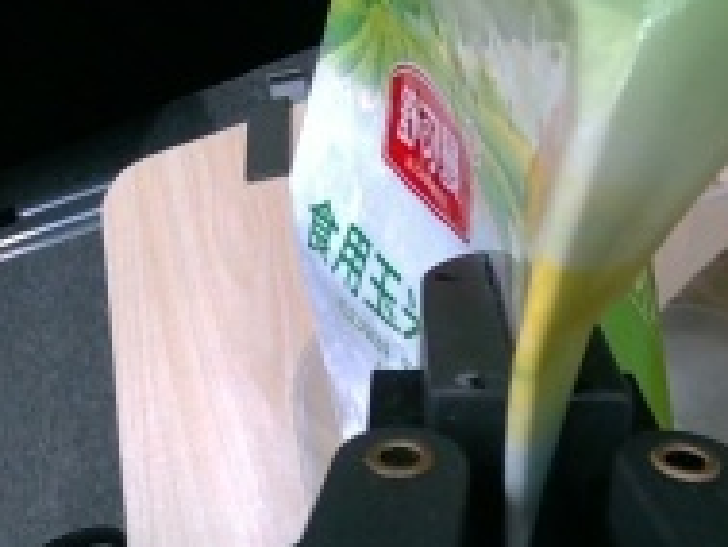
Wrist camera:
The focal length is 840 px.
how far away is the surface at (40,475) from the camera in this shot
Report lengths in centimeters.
106.2cm.
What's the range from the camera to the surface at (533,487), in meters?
0.077m.
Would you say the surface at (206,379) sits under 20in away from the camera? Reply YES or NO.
YES.
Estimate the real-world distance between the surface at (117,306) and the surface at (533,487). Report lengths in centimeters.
32.4cm.
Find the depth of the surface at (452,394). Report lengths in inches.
3.1in.
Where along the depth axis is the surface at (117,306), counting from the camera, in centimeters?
37.6cm.
